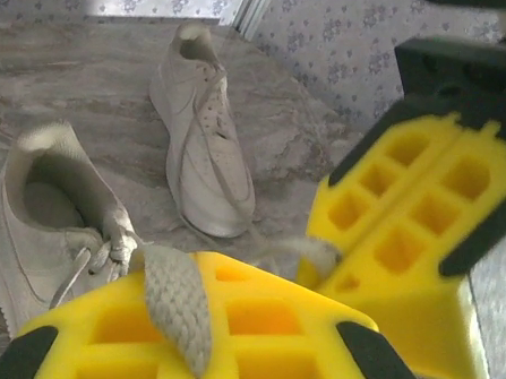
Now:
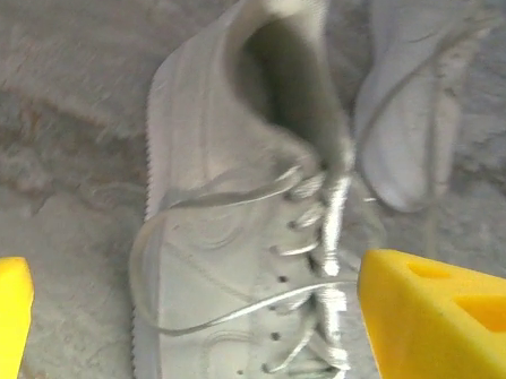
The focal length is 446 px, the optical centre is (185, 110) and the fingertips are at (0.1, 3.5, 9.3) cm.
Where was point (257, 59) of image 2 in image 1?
[53, 185]
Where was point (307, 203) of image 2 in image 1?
[106, 268]
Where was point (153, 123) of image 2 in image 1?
out of view
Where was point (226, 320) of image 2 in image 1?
out of view
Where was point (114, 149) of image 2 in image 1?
out of view
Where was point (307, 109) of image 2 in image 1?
[94, 202]
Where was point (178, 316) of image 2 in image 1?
out of view
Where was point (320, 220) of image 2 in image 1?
[120, 274]
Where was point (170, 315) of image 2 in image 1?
out of view
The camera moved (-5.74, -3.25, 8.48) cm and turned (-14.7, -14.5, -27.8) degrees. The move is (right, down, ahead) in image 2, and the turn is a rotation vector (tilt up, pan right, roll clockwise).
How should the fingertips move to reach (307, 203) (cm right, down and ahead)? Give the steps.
Match in image 1: (106, 268)
Lens distortion: small
Without the rotation = (106, 268) rotated by (14.7, 14.5, 27.8) degrees = (184, 124)
Disparity in x = 184 - 307 = -123 px
Pixels from centre = 184 - 185 = -1 px
Depth = (focal length * move right - pixels from centre * move ahead) / disparity = (446 * (-5.74) - (-1) * 8.48) / (-123) = (-2560.04 - (-8.48)) / (-123) = -2551.56 / (-123) = 20.7 cm
Right of the camera = (x - centre x) * depth / focal length = (307 - 185) * 20.7 / 446 = 5.7 cm
Down from the camera = (y - centre y) * depth / focal length = (203 - 110) * 20.7 / 446 = 4.3 cm
From the fingertips = (right, down, depth) - fingertips = (5.7, 4.3, 20.7) - (0.1, 3.5, 9.3) = (5.6, 0.8, 11.4) cm
Between the fingers? no
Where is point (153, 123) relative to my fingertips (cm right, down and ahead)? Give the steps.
Match in image 1: out of view, so can't triangulate
Depth by eye ~ 28.4 cm
Right of the camera = (x - centre x) * depth / focal length = (153 - 185) * 28.4 / 446 = -2.0 cm
Down from the camera = (y - centre y) * depth / focal length = (123 - 110) * 28.4 / 446 = 0.8 cm
From the fingertips = (right, down, depth) - fingertips = (-2.0, 0.8, 28.4) - (0.1, 3.5, 9.3) = (-2.1, -2.7, 19.1) cm
Between the fingers? no
